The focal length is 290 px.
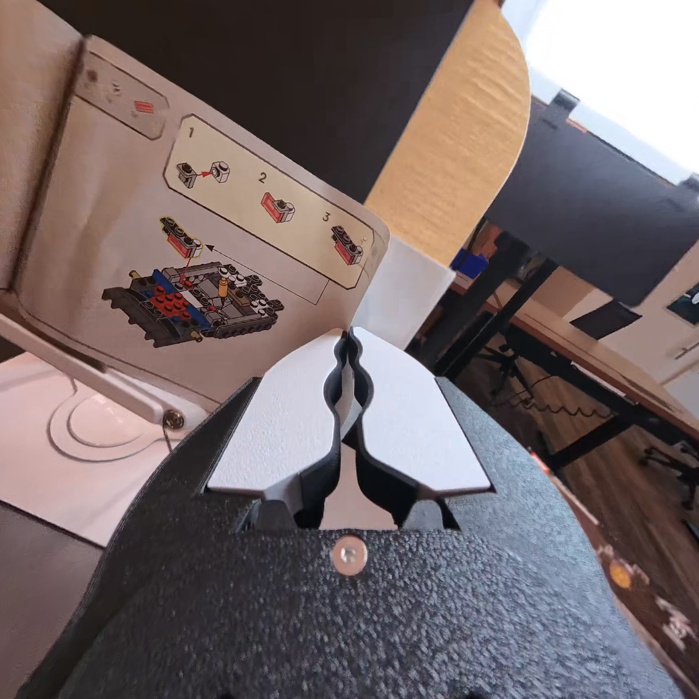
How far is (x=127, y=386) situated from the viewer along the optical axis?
0.145 m

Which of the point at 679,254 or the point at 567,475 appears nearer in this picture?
the point at 679,254

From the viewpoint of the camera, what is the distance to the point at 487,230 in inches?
77.23

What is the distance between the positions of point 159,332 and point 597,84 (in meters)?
0.289

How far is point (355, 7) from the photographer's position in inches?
4.49

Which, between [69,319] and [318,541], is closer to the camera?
[318,541]

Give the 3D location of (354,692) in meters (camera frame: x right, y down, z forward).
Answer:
(0.001, 0.043, 0.037)

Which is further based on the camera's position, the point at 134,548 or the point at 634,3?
the point at 634,3

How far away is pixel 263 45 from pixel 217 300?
104 millimetres

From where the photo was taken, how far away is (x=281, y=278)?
12.8 centimetres

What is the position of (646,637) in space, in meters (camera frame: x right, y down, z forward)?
(0.209, 0.203, 0.207)

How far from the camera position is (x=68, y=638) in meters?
0.044

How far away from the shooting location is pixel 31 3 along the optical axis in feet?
0.360

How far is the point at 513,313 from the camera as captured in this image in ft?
3.799

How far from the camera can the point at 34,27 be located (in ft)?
0.370

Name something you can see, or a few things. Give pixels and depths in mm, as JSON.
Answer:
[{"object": "tan curved panel", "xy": [457, 125], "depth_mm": 121}, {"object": "bigger build drawing", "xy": [189, 299], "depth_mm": 133}]

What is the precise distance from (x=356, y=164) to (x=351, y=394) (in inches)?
4.02

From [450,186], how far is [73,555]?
0.333 metres
